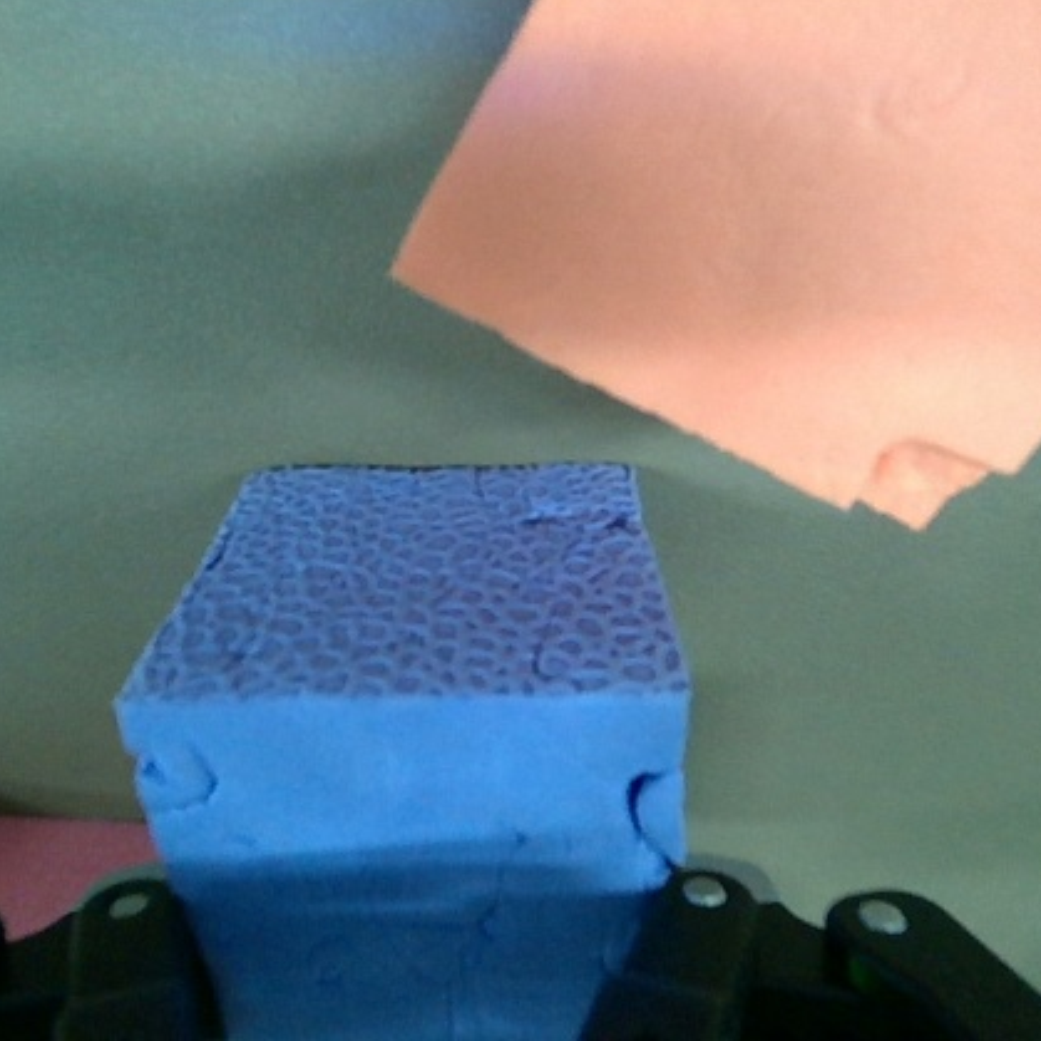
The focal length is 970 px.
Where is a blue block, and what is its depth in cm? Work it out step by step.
Position in the image: (406, 711)
Edges: (135, 752), (681, 752)
Span in the image = 681 − 135 = 546 px
True span ≈ 5.8 cm
Depth = focal length × true span ÷ span in the image = 970 × 5.8 ÷ 546 = 10.3 cm
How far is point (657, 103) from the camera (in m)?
0.08
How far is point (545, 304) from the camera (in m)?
0.08
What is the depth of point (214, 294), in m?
0.14
